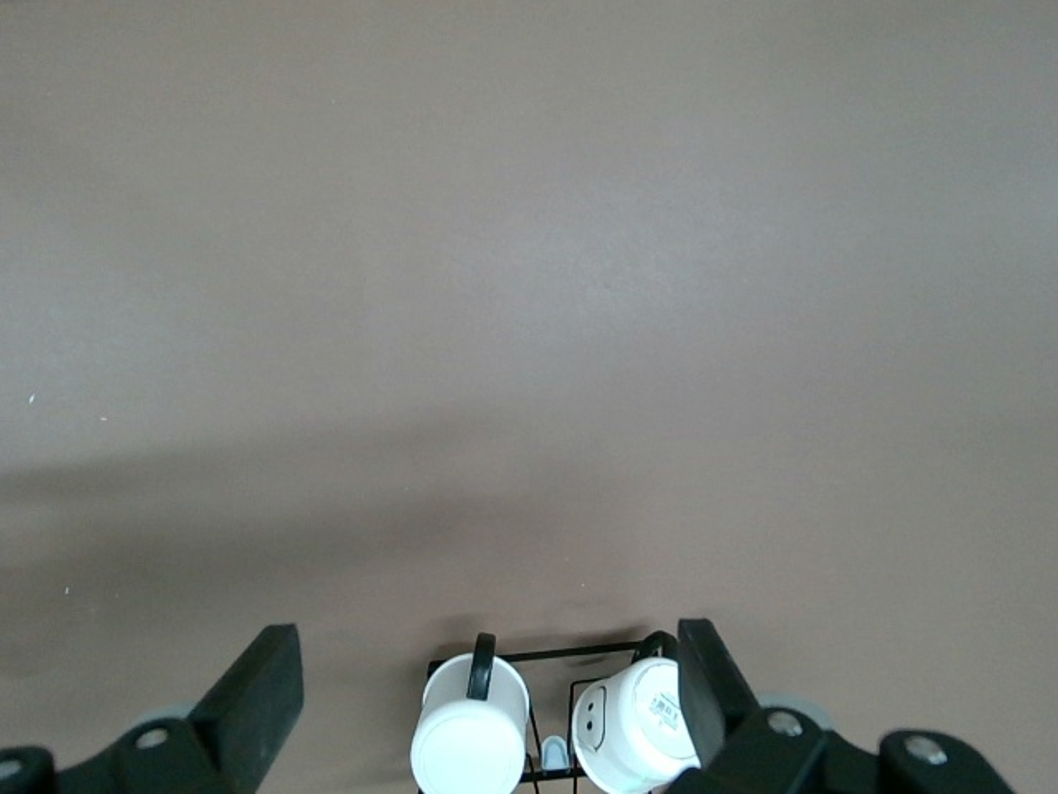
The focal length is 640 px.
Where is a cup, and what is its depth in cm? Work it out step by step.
Pixel: (468, 745)
Edges: (422, 713), (528, 713)
Apparent span = 528 − 422 = 106 px
Real span ≈ 8.7 cm
Depth = focal length × real span / apparent span = 640 × 8.7 / 106 = 52.5 cm
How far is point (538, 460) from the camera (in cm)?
61.4
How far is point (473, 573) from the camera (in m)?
0.626
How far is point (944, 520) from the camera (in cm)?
63.2
